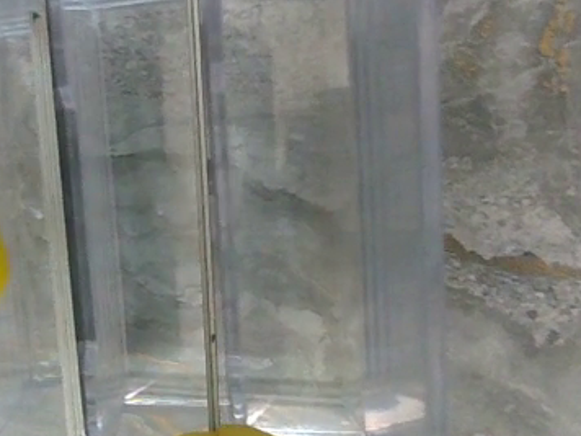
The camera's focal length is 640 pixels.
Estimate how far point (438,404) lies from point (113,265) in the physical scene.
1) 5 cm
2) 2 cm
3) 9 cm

3

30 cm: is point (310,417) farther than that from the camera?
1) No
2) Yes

1

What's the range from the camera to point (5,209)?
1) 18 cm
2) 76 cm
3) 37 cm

1

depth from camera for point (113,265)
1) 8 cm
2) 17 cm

2

